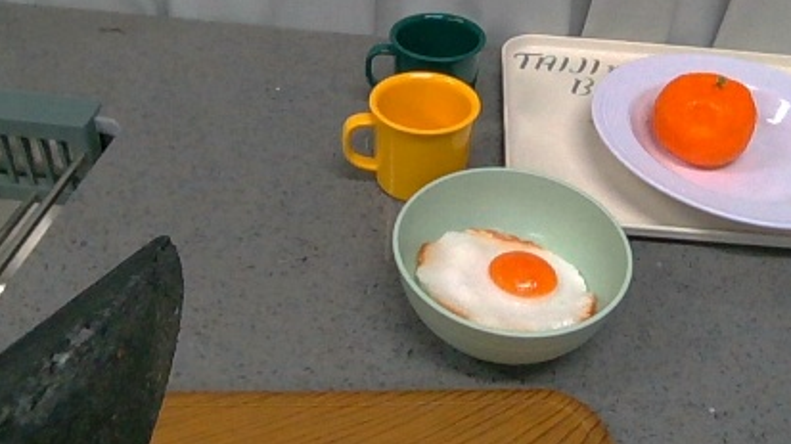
Pulling the orange at 703,119 toward the side edge of the photo it's farthest from: left or right?
Answer: left
Which way, left or right, should you tell someone standing behind the camera and facing the same way to turn so the orange at 703,119 is straight ahead?
Answer: right
